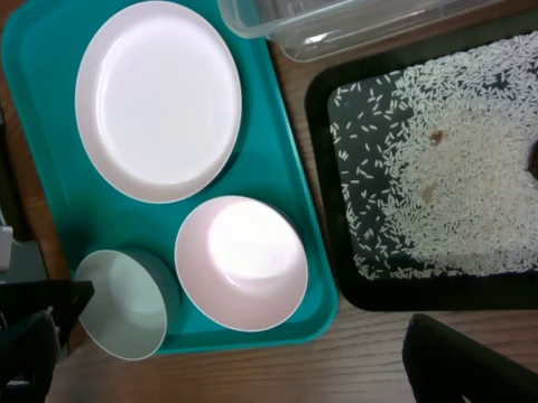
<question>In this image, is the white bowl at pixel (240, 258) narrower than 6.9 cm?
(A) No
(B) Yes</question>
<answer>(A) No</answer>
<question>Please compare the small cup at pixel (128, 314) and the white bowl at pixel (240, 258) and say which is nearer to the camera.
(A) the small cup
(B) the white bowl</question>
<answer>(B) the white bowl</answer>
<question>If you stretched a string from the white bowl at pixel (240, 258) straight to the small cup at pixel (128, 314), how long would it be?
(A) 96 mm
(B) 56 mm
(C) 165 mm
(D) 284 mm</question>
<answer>(C) 165 mm</answer>
